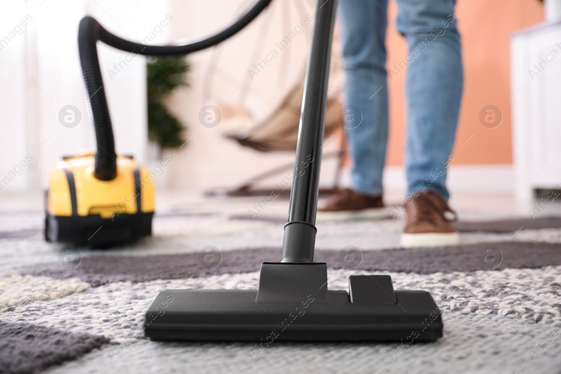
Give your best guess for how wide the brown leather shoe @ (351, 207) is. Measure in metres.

0.10 meters

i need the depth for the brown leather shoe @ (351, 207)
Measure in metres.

2.00 meters

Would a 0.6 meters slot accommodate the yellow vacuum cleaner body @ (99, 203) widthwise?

yes

